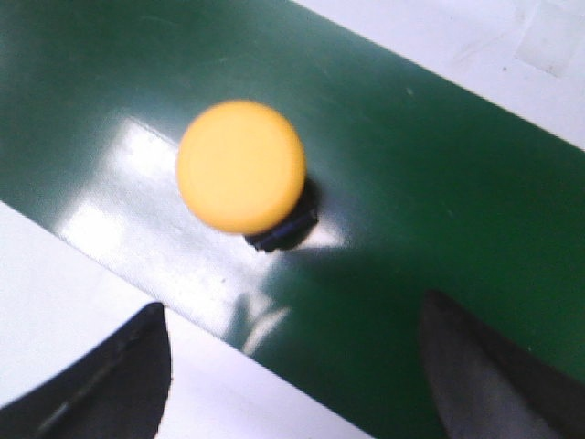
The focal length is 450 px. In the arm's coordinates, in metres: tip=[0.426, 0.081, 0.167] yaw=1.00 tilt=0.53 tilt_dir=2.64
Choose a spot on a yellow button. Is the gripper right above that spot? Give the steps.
Yellow button: at (240, 160)
Where the gripper would land: (307, 312)
Error right in the image ≈ -0.014 m
Error up in the image ≈ 0.044 m
Image right, in the arm's axes = (cos(yaw), sin(yaw)) = (cos(1.00), sin(1.00)) = (0.540, 0.841)
Image up, in the arm's axes = (-sin(yaw), cos(yaw)) = (-0.841, 0.540)
Move = error right · image right + error up · image up = -0.014 · (0.540, 0.841) + 0.044 · (-0.841, 0.540) = (-0.045, 0.012) m
Goal = tip + move = (0.426, 0.081) + (-0.045, 0.012) = (0.381, 0.093) m
Length of the move = √((-0.045)² + 0.012²) = 0.047 m
Lined up (within 0.02 m)? 0.047 ≥ 0.02, so no
